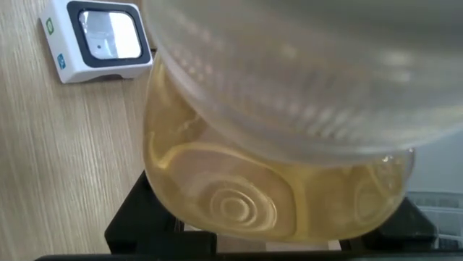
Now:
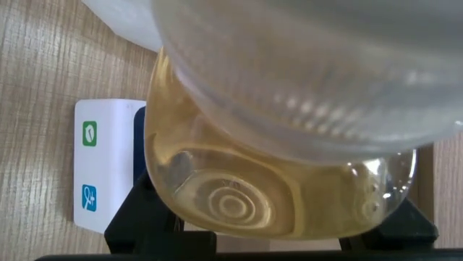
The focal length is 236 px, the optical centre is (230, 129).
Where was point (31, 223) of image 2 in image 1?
[36, 79]
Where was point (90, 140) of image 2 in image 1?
[51, 30]
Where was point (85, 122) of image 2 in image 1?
[46, 22]
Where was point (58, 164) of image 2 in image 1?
[41, 50]
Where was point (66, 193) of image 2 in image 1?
[52, 66]
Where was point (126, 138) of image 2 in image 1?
[64, 19]
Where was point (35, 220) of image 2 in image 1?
[38, 78]
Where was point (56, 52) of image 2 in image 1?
out of view
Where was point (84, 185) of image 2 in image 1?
[56, 56]
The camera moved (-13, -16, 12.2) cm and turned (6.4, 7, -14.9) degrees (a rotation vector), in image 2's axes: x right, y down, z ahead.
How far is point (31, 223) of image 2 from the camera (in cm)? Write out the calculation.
Same point in image 1: (36, 79)
Lens distortion: small
Without the rotation = (36, 79) rotated by (-6.4, -7, 14.9) degrees = (8, 46)
Parallax in y = 46 - 223 = -177 px
Pixels from centre = 46 - 129 = -83 px
Depth = (focal length * move down - pixels from centre * move ahead) / parallax = (236 * (-16) - (-83) * 12.2) / (-177) = (-3776 - (-1012.6)) / (-177) = -2763.4 / (-177) = 15.6 cm
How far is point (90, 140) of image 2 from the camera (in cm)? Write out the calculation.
Same point in image 1: (51, 30)
Lens distortion: small
Without the rotation = (51, 30) rotated by (-6.4, -7, 14.9) degrees = (44, 4)
Parallax in y = 4 - 140 = -136 px
Pixels from centre = 4 - 129 = -125 px
Depth = (focal length * move down - pixels from centre * move ahead) / parallax = (236 * (-16) - (-125) * 12.2) / (-136) = (-3776 - (-1525)) / (-136) = -2251 / (-136) = 16.6 cm
